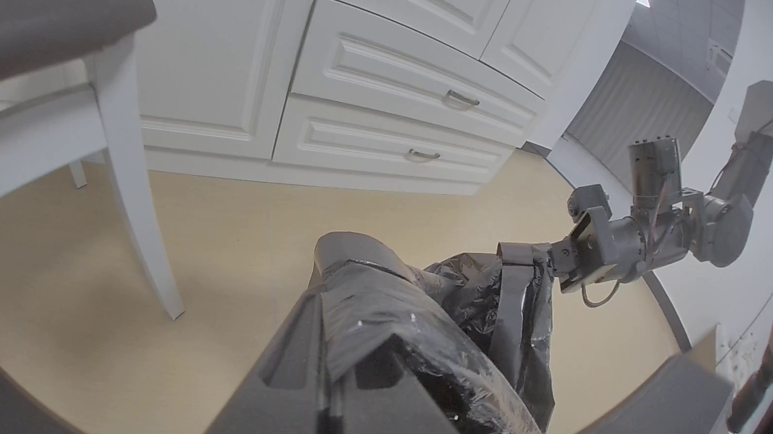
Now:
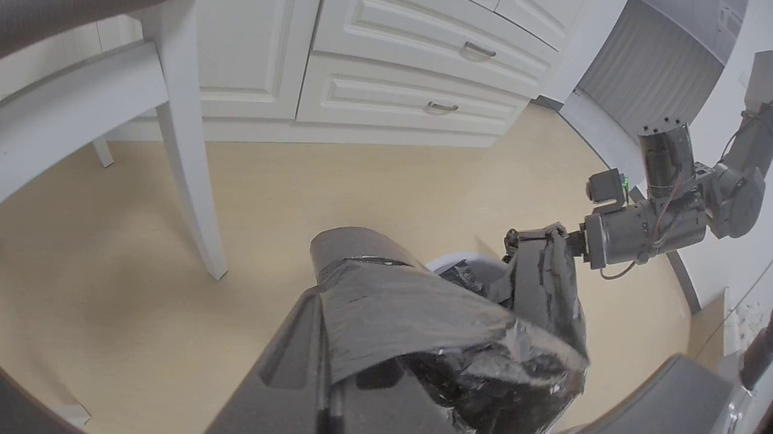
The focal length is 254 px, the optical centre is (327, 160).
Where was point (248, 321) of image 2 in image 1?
[201, 365]
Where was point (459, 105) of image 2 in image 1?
[441, 153]
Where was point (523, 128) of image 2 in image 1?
[508, 175]
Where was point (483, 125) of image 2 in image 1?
[466, 173]
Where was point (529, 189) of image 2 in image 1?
[512, 237]
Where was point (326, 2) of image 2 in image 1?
[306, 45]
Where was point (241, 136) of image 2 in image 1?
[216, 171]
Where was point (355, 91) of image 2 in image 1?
[334, 135]
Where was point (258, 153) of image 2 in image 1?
[232, 191]
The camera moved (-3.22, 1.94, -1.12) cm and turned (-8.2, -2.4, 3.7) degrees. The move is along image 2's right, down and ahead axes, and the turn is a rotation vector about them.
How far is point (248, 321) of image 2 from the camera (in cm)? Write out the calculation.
Match in image 1: (201, 365)
Lens distortion: too large to triangulate
Depth ≈ 35.2 cm
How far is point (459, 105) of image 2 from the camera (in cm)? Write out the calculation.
Match in image 1: (441, 153)
Lens distortion: too large to triangulate
Depth ≈ 67.5 cm
